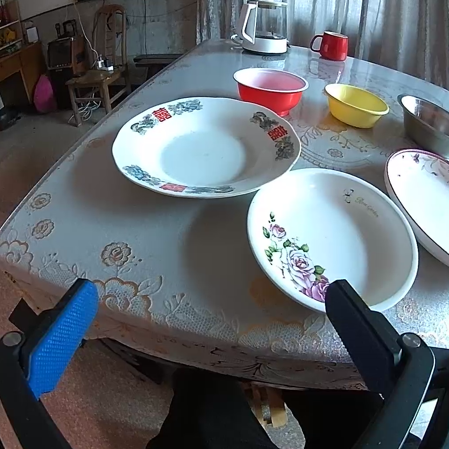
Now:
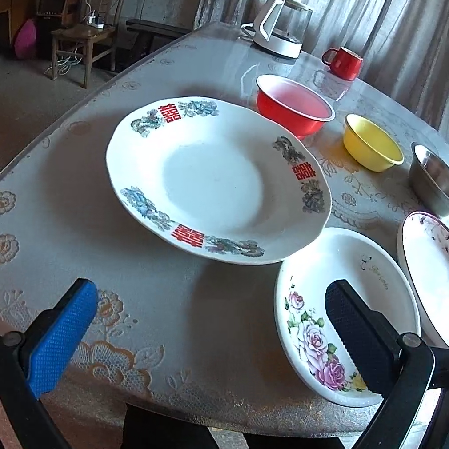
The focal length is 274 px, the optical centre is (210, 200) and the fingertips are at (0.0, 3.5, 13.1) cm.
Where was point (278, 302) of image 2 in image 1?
[254, 231]
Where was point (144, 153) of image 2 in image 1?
[145, 146]
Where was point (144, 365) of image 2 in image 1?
[146, 292]
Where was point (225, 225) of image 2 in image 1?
[213, 181]
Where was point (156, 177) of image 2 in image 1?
[155, 160]
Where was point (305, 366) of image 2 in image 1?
[290, 284]
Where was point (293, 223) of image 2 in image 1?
[266, 169]
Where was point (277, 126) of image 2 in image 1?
[255, 106]
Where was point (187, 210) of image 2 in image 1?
[180, 177]
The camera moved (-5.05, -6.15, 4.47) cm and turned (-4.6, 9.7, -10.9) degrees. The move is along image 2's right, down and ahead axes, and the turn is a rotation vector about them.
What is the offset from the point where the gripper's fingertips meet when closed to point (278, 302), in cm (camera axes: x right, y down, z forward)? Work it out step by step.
Same point in image 1: (254, 231)
Lens distortion: too large to triangulate
Depth by eye ≈ 16.3 cm
Right of the camera ≈ 4.4 cm
Down from the camera ≈ 6.5 cm
From the fingertips = (right, down, depth) - fingertips = (4.4, 6.5, 16.3) - (0.0, 3.5, 13.1) = (4.4, 3.0, 3.2) cm
Between the fingers? no
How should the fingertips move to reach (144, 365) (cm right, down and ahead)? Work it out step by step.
Same point in image 1: (146, 292)
Lens distortion: too large to triangulate
Depth by eye ≈ 14.3 cm
Right of the camera ≈ -4.1 cm
Down from the camera ≈ 10.1 cm
From the fingertips = (right, down, depth) - fingertips = (-4.1, 10.1, 14.3) - (0.0, 3.5, 13.1) = (-4.1, 6.6, 1.2) cm
Between the fingers? no
